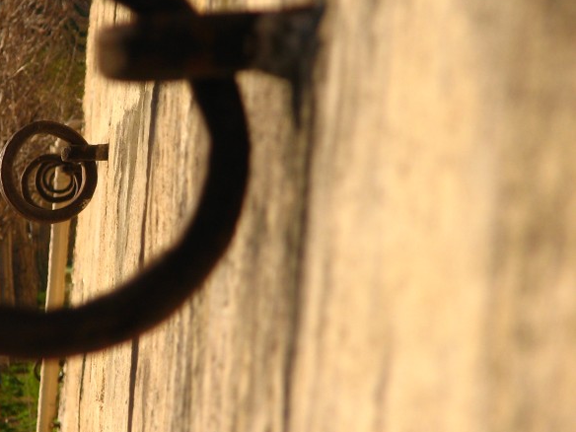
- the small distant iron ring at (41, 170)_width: 0.9 feet
